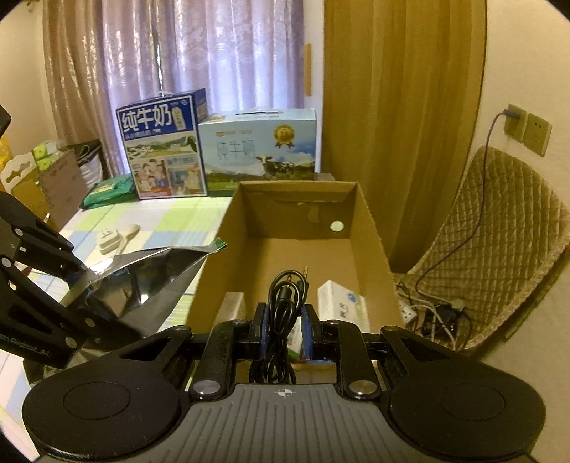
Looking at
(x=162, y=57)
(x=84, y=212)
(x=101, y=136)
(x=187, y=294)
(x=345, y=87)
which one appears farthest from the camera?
(x=101, y=136)

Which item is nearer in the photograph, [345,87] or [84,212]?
[345,87]

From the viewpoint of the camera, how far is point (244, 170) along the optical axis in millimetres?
625

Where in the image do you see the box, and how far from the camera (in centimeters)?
(370,228), 36.3 centimeters

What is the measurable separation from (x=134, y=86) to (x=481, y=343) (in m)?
2.008

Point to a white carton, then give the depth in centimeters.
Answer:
(342, 303), 34.6 centimeters

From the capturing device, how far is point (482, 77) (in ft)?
1.681

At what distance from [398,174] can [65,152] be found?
65.38 inches

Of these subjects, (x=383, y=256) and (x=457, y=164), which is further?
(x=457, y=164)

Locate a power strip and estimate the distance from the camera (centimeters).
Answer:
(410, 313), 71.7 centimeters

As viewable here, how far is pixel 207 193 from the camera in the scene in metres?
0.673

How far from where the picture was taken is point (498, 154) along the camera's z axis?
50.0 centimetres

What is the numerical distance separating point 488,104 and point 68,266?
96.6cm

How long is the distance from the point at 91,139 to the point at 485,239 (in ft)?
7.273

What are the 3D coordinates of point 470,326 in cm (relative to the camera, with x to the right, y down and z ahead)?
(51.1, 21.9, 57.3)

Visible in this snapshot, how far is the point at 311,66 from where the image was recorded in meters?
0.840

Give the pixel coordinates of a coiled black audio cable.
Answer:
[285,306]

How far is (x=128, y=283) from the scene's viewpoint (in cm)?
13.1

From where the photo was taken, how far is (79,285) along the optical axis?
0.128m

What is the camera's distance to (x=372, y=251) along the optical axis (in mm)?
354

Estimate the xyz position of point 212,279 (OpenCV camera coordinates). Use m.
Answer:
(-0.089, 0.042, 0.326)

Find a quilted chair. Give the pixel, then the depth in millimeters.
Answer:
(498, 231), 509 millimeters
